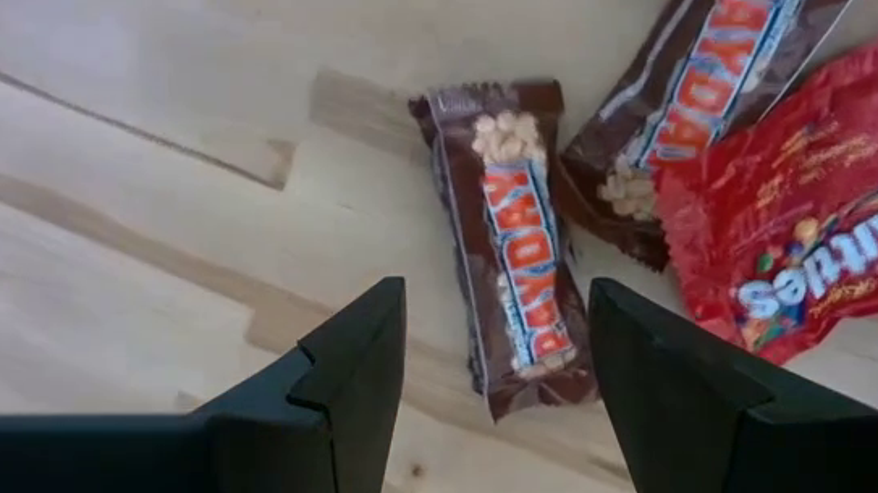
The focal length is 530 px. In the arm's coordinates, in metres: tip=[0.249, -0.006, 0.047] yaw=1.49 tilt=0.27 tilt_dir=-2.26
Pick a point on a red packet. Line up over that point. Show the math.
Red packet: pixel (827, 246)
Spot straight below the gripper: (527, 263)
Error right in the picture ≈ 0.078 m
Error up in the picture ≈ 0.004 m
Picture right, in the arm's axes = (cos(yaw), sin(yaw)) = (cos(1.49), sin(1.49)) = (0.081, 0.997)
Picture up, in the arm's axes = (-sin(yaw), cos(yaw)) = (-0.997, 0.081)
Move = error right * picture right + error up * picture up = 0.078 * (0.081, 0.997) + 0.004 * (-0.997, 0.081) = (0.002, 0.078) m
Goal = tip + move = (0.249, -0.006) + (0.002, 0.078) = (0.251, 0.072) m
Distance to move = sqrt(0.002^2 + 0.078^2) = 0.078 m
Lined up before the move (within 0.02 m)? 0.078 >= 0.02, so no
